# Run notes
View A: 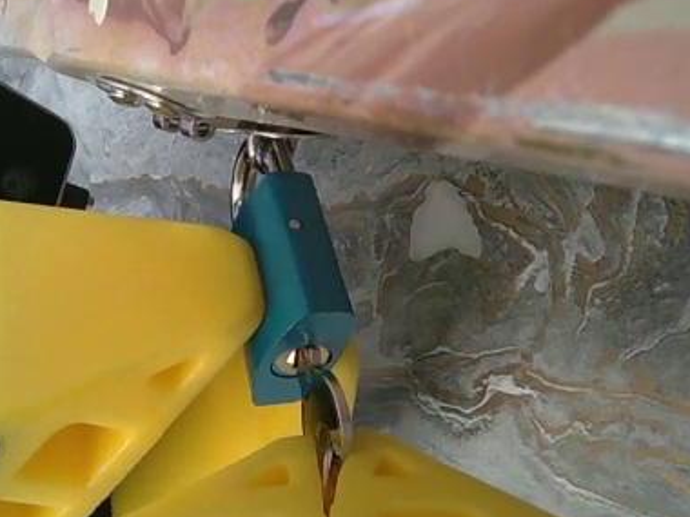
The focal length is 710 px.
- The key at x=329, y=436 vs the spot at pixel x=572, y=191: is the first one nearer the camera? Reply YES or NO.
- YES.
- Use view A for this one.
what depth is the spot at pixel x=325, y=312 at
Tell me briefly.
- Roughly 8.9 centimetres.
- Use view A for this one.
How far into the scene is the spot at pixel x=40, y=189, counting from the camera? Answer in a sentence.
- That's 17.3 centimetres.
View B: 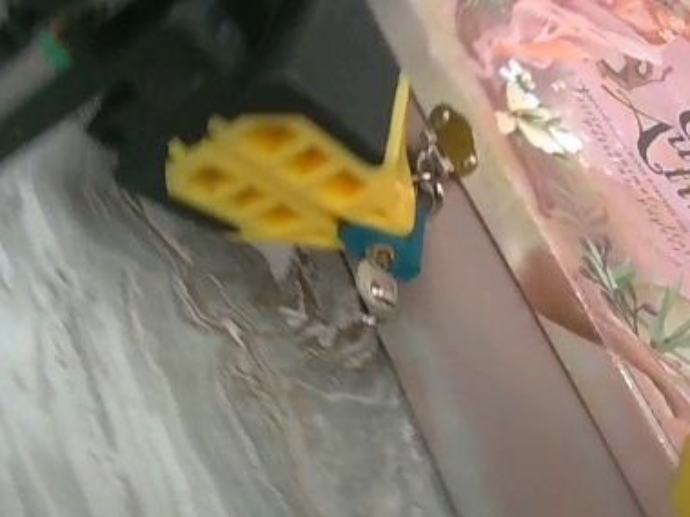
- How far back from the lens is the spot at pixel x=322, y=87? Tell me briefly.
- Looks like 13.9 centimetres.
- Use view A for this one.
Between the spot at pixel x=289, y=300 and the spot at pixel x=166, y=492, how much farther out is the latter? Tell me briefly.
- Roughly 3.1 centimetres farther from the camera.
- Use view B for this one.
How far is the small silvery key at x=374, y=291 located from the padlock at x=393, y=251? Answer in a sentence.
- It's about 1.1 centimetres.
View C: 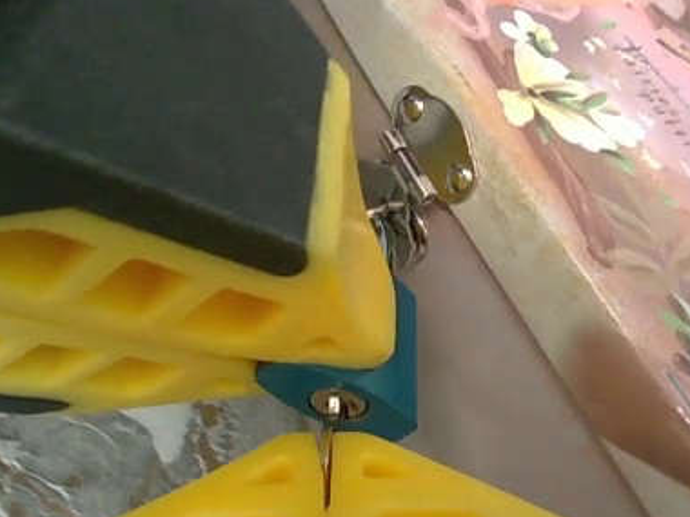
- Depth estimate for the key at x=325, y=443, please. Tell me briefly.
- 8.9 centimetres.
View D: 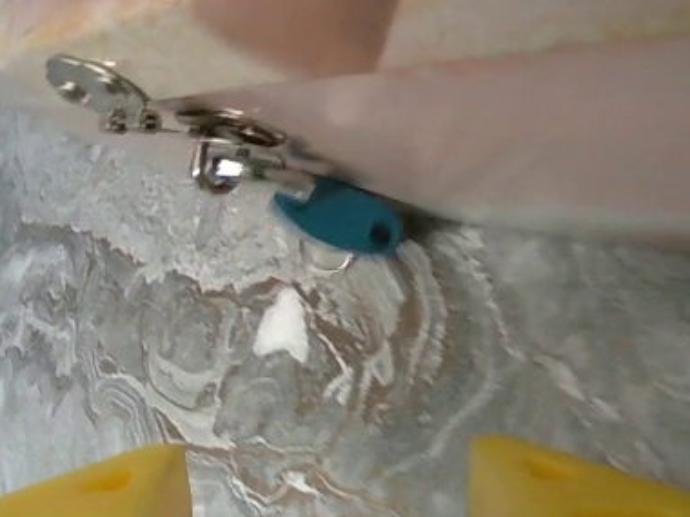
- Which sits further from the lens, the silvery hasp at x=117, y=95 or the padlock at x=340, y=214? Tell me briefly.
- The padlock.
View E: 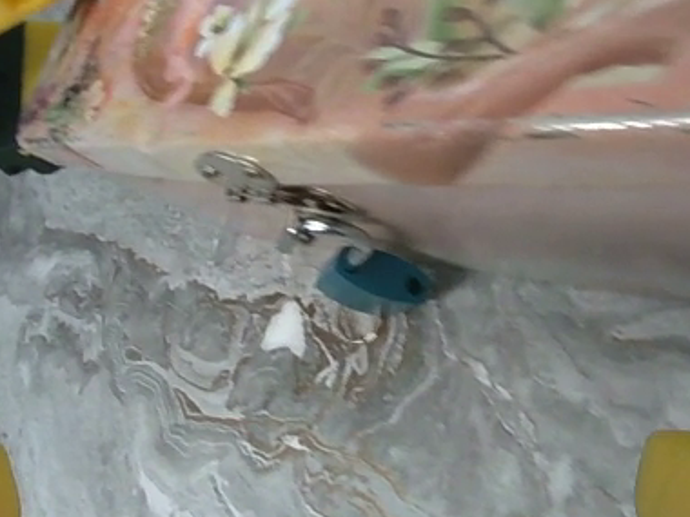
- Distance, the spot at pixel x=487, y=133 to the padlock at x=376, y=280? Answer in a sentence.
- They're about 9.5 centimetres apart.
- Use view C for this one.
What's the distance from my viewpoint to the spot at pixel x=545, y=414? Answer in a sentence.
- That's 11.3 centimetres.
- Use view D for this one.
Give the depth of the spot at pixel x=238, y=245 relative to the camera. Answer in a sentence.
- It's 20.0 centimetres away.
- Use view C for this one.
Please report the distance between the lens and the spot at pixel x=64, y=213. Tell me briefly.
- Estimated at 5.4 centimetres.
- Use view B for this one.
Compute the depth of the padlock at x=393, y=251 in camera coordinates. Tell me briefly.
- 18.4 centimetres, roughly.
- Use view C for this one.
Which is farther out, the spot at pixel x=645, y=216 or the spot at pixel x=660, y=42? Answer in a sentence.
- It's the spot at pixel x=660, y=42.
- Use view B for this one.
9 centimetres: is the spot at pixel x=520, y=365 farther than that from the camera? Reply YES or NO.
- YES.
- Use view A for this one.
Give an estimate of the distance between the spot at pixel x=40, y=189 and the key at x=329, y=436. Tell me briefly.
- roughly 11.7 centimetres
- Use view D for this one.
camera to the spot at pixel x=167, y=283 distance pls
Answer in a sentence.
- The spot at pixel x=167, y=283 sits about 22.5 centimetres away.
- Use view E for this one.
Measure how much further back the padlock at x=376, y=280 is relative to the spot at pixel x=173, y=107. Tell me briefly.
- Approximately 3.0 centimetres.
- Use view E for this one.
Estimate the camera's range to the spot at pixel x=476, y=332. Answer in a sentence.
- It's roughly 18.2 centimetres from the lens.
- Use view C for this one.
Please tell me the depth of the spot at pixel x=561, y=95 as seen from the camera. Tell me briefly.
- Looks like 13.0 centimetres.
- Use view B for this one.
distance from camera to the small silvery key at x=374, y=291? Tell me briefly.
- 18.6 centimetres or so.
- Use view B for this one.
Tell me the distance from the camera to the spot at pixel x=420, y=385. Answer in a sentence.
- I'd estimate 23.3 centimetres.
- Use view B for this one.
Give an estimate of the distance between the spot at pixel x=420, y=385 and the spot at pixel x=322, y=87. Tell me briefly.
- Straight line: 12.4 centimetres.
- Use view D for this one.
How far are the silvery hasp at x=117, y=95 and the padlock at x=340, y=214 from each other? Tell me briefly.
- Roughly 5.3 centimetres in a straight line.
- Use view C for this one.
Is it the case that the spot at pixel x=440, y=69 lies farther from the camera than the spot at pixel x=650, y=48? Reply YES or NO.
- NO.
